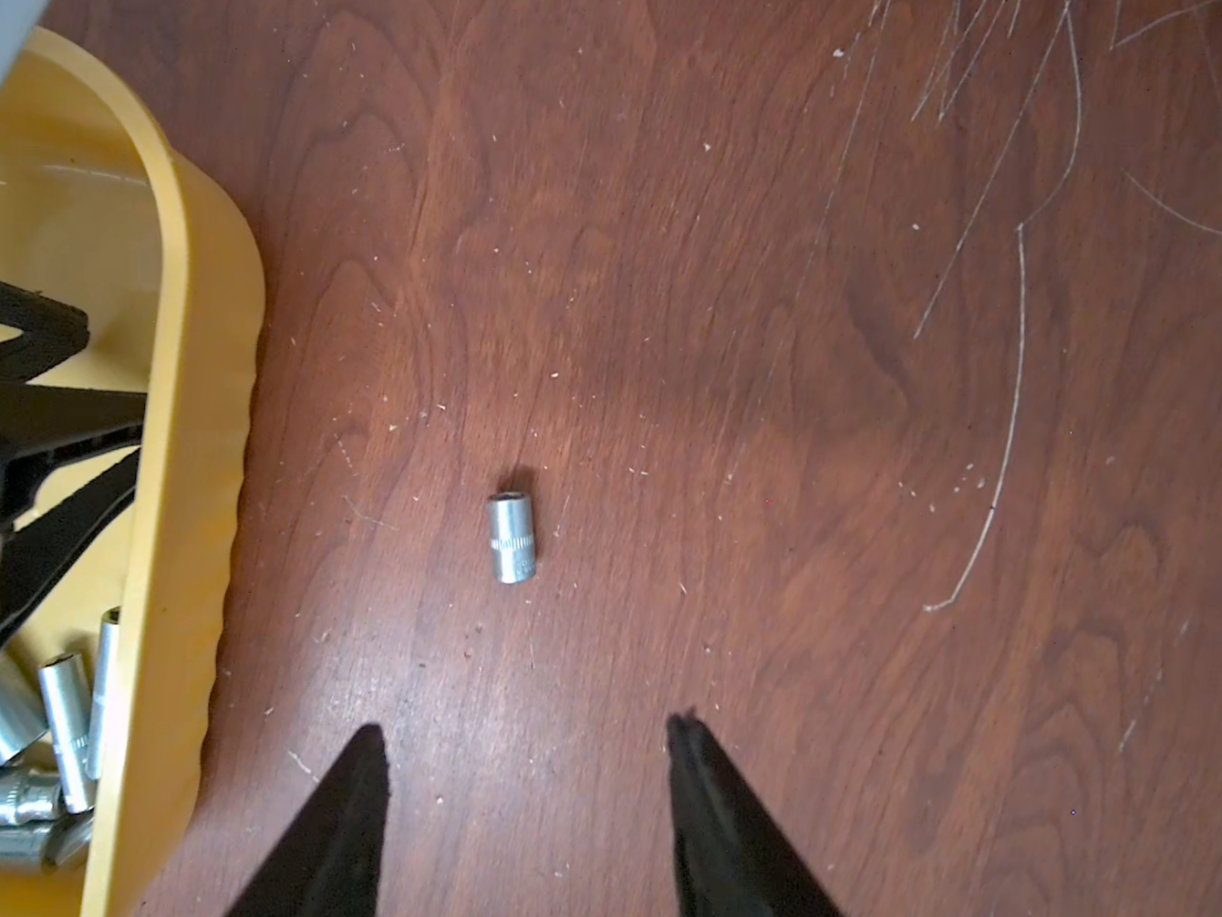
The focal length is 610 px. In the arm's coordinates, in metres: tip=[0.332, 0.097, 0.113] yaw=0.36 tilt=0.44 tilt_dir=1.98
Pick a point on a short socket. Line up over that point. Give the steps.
Short socket: at (507, 506)
Spot straight below the gripper: (551, 575)
Error right in the image ≈ -0.014 m
Error up in the image ≈ 0.022 m
Image right, in the arm's axes = (cos(yaw), sin(yaw)) = (cos(0.36), sin(0.36)) = (0.936, 0.352)
Image up, in the arm's axes = (-sin(yaw), cos(yaw)) = (-0.352, 0.936)
Move = error right · image right + error up · image up = -0.014 · (0.936, 0.352) + 0.022 · (-0.352, 0.936) = (-0.021, 0.016) m
Target = tip + move = (0.332, 0.097) + (-0.021, 0.016) = (0.311, 0.113) m
Distance to move = √((-0.021)² + 0.016²) = 0.026 m
Lined up to begin with (within 0.02 m)? 0.026 ≥ 0.02, so no
